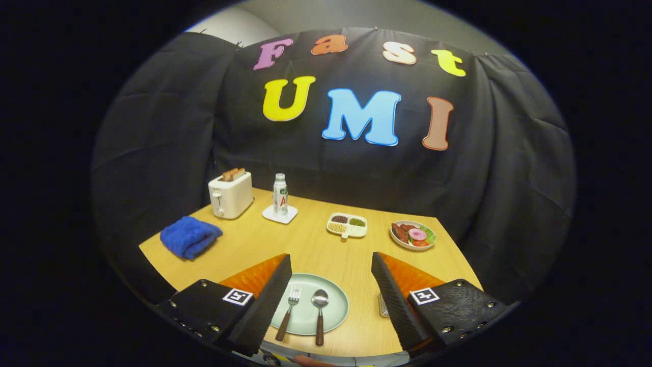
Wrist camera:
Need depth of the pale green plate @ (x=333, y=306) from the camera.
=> 11.6 inches
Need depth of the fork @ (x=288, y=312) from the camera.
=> 10.3 inches
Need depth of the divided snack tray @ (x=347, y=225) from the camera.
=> 25.8 inches
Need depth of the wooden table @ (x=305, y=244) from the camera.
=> 21.0 inches
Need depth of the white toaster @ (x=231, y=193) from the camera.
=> 22.7 inches
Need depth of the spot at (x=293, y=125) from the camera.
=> 32.8 inches
